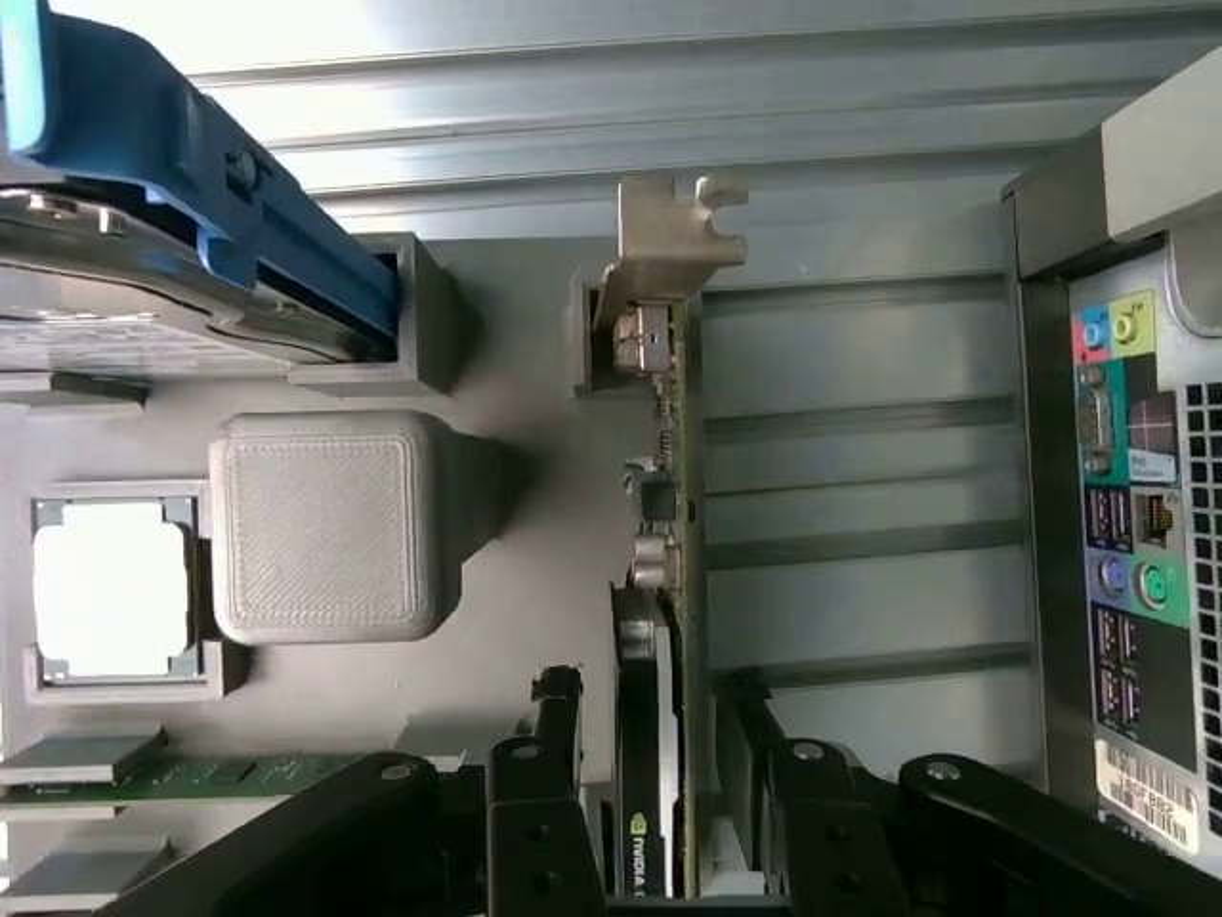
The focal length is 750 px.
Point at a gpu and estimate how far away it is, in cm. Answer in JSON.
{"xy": [667, 478], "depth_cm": 16.1}
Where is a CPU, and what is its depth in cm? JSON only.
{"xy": [109, 591], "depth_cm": 21.4}
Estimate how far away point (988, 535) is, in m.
0.239
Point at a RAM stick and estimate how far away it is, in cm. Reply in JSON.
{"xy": [184, 778], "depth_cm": 21.4}
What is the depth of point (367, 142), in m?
0.236
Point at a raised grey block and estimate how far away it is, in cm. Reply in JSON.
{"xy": [337, 524], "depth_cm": 9.1}
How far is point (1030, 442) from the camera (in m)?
0.222
